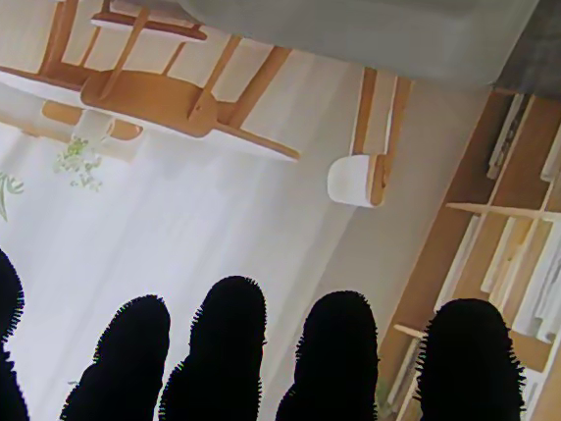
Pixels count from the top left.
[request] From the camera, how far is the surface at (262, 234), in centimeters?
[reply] 49.3 cm
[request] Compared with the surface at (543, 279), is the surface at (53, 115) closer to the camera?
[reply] No
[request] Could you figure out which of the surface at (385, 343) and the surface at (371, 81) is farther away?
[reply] The surface at (371, 81)
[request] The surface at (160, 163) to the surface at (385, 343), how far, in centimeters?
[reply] 27.3 cm
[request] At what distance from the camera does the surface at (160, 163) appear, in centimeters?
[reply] 53.7 cm
